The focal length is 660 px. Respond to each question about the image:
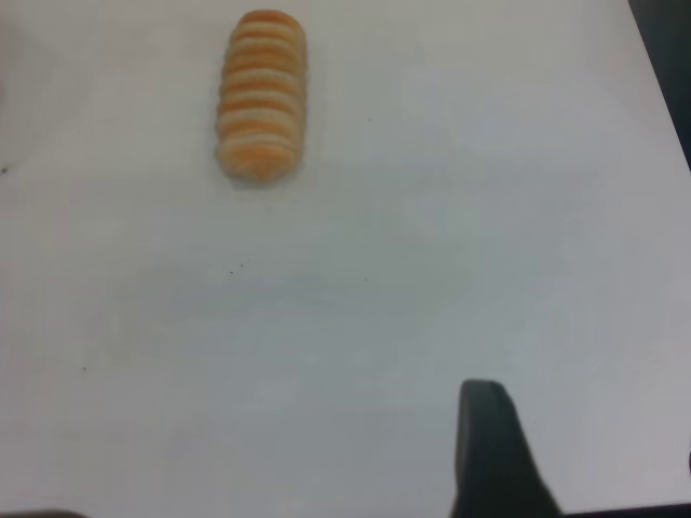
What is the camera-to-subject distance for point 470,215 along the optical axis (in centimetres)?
48.9

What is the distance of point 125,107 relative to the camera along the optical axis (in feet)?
1.738

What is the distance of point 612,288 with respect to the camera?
0.463 metres

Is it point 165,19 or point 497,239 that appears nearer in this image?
point 497,239

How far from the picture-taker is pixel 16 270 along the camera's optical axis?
0.466 meters

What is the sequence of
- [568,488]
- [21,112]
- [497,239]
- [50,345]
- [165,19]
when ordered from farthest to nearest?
[165,19], [21,112], [497,239], [50,345], [568,488]

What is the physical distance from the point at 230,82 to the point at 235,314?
6.85 inches

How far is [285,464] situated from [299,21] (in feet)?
1.224

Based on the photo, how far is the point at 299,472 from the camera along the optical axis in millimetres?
408

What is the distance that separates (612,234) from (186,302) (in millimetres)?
310

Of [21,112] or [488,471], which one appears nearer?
[488,471]

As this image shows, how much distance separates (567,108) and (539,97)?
2.4 cm

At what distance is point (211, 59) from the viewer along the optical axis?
55.2 cm

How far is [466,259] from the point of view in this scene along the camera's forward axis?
473mm

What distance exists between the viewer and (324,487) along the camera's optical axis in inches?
15.90

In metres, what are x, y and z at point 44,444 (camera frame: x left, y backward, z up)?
(0.184, -0.414, -0.112)

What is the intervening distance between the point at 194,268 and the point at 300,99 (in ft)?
0.487

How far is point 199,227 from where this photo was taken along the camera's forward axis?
1.584ft

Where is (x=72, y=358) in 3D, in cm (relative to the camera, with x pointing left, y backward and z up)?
(17.7, -43.8, -6.3)

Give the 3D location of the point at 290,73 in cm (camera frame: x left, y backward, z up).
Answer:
(3.6, -49.1, 14.2)

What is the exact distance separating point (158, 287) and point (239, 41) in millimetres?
197

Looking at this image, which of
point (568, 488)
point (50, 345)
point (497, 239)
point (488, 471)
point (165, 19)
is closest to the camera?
point (488, 471)

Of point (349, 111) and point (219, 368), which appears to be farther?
point (349, 111)
